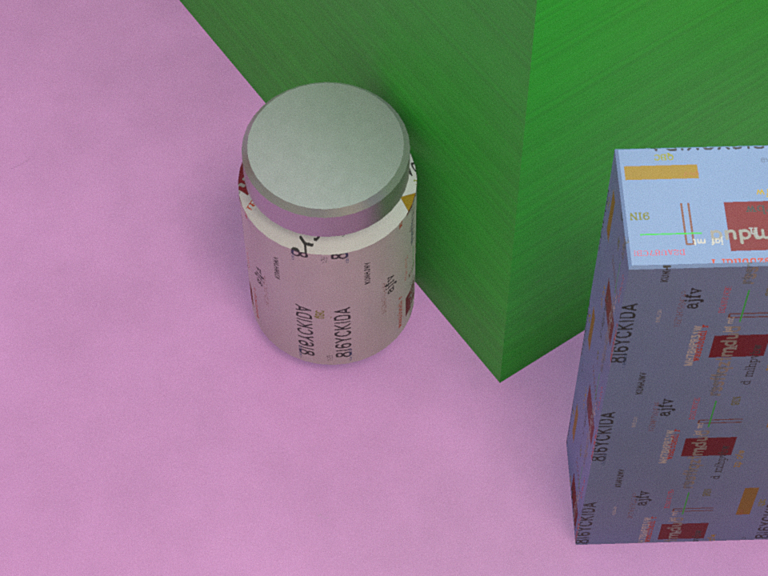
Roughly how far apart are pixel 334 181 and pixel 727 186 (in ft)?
0.481

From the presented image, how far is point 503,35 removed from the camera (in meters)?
0.538

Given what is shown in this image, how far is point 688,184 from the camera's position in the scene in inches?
20.39

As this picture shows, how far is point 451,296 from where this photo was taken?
0.684 m

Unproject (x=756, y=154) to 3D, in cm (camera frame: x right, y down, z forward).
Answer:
(10.3, -3.7, 52.3)

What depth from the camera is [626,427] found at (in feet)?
1.903

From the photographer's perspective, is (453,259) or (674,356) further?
(453,259)

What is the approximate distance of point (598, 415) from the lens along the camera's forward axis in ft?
1.894

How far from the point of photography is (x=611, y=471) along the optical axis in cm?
60.5

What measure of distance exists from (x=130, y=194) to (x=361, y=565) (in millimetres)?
180

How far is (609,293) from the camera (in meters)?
0.546

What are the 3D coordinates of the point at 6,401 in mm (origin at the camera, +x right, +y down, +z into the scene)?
(-136, 41, 684)

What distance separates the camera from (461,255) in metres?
0.655

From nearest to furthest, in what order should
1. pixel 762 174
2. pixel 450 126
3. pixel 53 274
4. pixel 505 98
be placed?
pixel 762 174
pixel 505 98
pixel 450 126
pixel 53 274

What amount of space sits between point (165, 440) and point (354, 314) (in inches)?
3.28

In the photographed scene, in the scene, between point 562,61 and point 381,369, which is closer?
point 562,61

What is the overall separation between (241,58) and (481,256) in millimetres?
166
